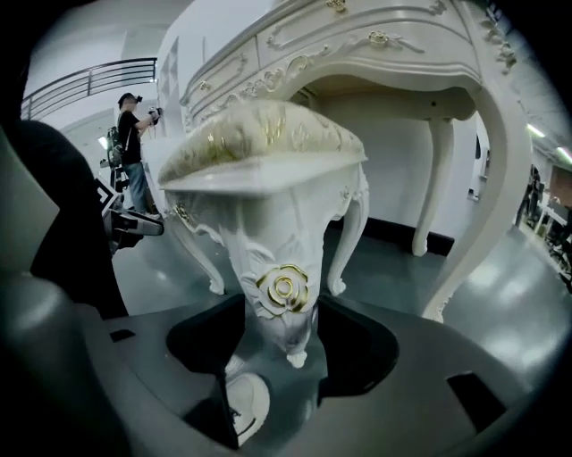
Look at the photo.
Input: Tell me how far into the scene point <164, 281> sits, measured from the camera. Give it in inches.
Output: Maybe 17.3 inches.
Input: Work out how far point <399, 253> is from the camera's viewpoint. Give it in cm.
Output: That's 48.9 centimeters.
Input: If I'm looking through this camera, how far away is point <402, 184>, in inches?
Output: It's 16.9 inches away.
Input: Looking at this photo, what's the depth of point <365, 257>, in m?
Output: It's roughly 0.525 meters from the lens.
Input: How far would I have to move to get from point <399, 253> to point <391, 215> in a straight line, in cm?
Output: Somewhere around 17.8 centimeters.
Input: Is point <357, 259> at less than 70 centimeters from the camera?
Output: yes
